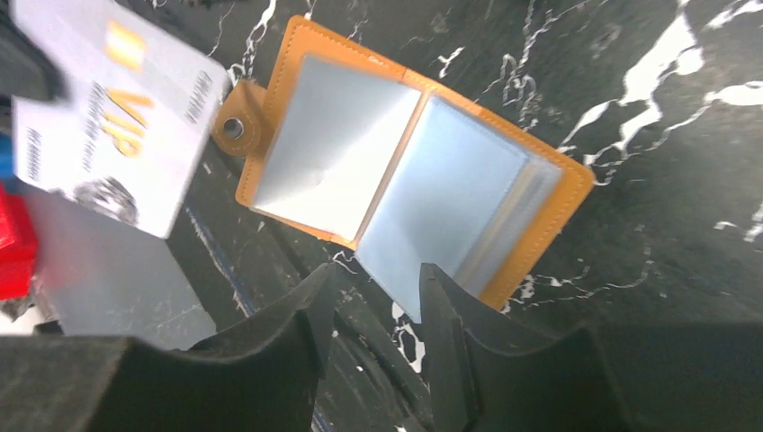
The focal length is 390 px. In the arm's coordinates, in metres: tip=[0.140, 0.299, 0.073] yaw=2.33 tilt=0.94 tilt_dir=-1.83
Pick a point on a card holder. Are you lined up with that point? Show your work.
Card holder: at (531, 213)
Spot straight below the gripper: (426, 253)
Error right in the image ≈ 0.045 m
Error up in the image ≈ 0.020 m
Image right, in the arm's axes = (cos(yaw), sin(yaw)) = (cos(2.33), sin(2.33)) = (-0.688, 0.725)
Image up, in the arm's axes = (-sin(yaw), cos(yaw)) = (-0.725, -0.688)
Move = error right * image right + error up * image up = 0.045 * (-0.688, 0.725) + 0.020 * (-0.725, -0.688) = (-0.045, 0.019) m
New position = tip + move = (0.140, 0.299) + (-0.045, 0.019) = (0.095, 0.318) m
Length of the move = sqrt((-0.045)^2 + 0.019^2) = 0.049 m
Lined up (within 0.02 m)? 0.049 >= 0.02, so no
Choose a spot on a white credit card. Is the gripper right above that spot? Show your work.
White credit card: at (110, 143)
Spot straight below the gripper: (426, 253)
Error right in the image ≈ -0.060 m
Error up in the image ≈ 0.047 m
Image right, in the arm's axes = (cos(yaw), sin(yaw)) = (cos(2.33), sin(2.33)) = (-0.688, 0.725)
Image up, in the arm's axes = (-sin(yaw), cos(yaw)) = (-0.725, -0.688)
Move = error right * image right + error up * image up = -0.060 * (-0.688, 0.725) + 0.047 * (-0.725, -0.688) = (0.007, -0.076) m
New position = tip + move = (0.140, 0.299) + (0.007, -0.076) = (0.147, 0.223) m
Length of the move = sqrt(0.007^2 + (-0.076)^2) = 0.076 m
Lined up (within 0.02 m)? 0.076 >= 0.02, so no
